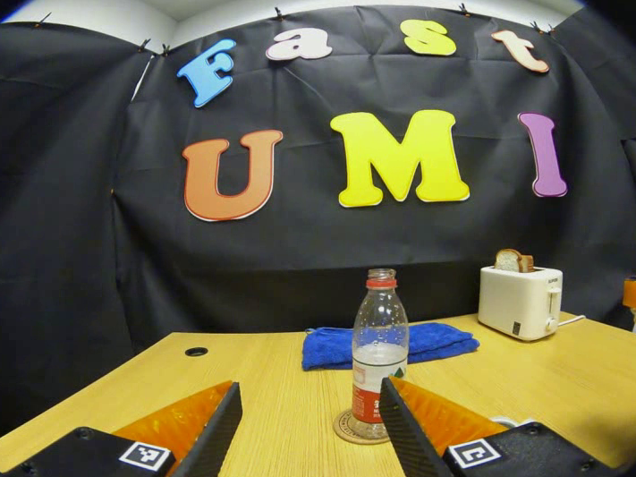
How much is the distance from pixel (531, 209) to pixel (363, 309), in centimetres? About 67.5 centimetres
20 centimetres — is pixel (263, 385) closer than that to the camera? No
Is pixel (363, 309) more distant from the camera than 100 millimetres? Yes
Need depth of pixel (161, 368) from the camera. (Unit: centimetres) About 44.5 centimetres
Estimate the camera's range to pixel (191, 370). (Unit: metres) About 0.444 metres
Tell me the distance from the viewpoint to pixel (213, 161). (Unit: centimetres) About 72.6 centimetres
